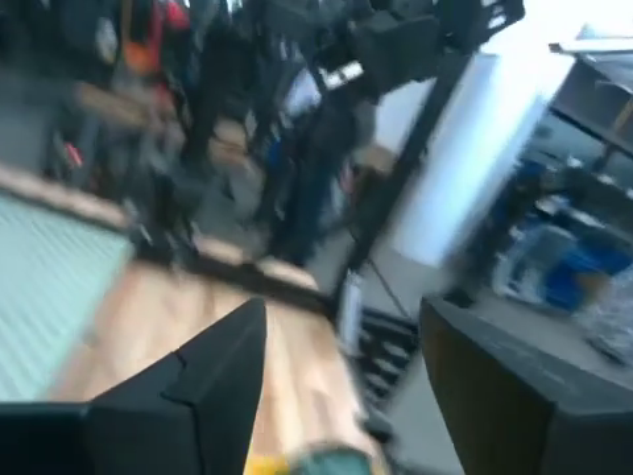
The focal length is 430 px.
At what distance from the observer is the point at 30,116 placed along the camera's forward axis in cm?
340.2

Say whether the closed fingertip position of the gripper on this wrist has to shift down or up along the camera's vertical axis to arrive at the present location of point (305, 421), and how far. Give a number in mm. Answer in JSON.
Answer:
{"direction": "down", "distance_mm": 220}

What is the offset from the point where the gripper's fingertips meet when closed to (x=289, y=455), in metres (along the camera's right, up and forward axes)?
(-0.040, -0.232, 0.379)

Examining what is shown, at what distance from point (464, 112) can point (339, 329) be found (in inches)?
153.23

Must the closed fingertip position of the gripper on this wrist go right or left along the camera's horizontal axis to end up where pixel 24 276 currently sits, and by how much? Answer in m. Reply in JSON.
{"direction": "left", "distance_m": 0.257}

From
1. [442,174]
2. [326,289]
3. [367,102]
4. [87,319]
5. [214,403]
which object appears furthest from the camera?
[442,174]

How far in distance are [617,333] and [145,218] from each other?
11.314 feet

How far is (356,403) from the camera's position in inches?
25.10

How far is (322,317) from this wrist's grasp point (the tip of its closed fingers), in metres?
0.749

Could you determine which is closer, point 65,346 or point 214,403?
point 214,403

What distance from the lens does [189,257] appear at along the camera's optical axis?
77.8 cm

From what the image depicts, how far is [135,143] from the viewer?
2.593 m

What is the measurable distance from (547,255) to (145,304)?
4.111 m

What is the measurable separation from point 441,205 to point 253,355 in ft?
15.054

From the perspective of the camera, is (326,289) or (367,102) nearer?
(367,102)

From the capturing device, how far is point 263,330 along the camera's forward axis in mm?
98

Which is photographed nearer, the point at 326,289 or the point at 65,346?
the point at 65,346

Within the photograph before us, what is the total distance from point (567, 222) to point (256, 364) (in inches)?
173.24

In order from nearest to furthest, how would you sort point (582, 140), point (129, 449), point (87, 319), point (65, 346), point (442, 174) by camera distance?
point (129, 449) < point (65, 346) < point (87, 319) < point (582, 140) < point (442, 174)

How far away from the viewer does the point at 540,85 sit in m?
3.920

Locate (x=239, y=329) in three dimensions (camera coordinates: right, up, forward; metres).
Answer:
(-0.015, -0.018, 0.084)

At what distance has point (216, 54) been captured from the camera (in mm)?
636

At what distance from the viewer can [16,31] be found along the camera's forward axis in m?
3.393

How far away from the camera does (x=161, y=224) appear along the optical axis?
75.1 cm

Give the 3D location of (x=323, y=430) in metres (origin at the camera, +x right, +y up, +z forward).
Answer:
(0.009, -0.252, 0.552)

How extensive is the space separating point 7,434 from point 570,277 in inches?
181.76

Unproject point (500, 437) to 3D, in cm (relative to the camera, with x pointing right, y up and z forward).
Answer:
(3.1, -3.3, 7.1)
